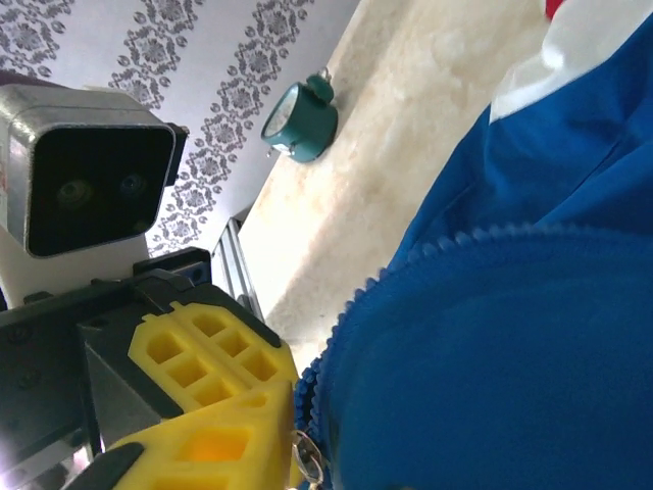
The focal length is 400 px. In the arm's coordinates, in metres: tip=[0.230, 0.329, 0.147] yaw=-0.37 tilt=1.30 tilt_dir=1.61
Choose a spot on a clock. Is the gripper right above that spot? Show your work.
Clock: at (300, 127)
Spot straight below the gripper: (604, 456)
Offset right in the picture ≈ -0.158 m
Offset up in the picture ≈ 0.336 m
Picture right, in the arm's axes = (cos(yaw), sin(yaw)) = (cos(-0.37), sin(-0.37)) = (0.932, -0.362)
Picture up, in the arm's axes = (-sin(yaw), cos(yaw)) = (0.362, 0.932)
Move = offset right × picture right + offset up × picture up = -0.158 × (0.932, -0.362) + 0.336 × (0.362, 0.932) = (-0.026, 0.370) m
Goal = tip + move = (0.230, 0.329) + (-0.026, 0.370) = (0.204, 0.699) m
Length of the move = √((-0.026)² + 0.370²) = 0.371 m
Lined up (within 0.02 m)? 0.371 ≥ 0.02, so no
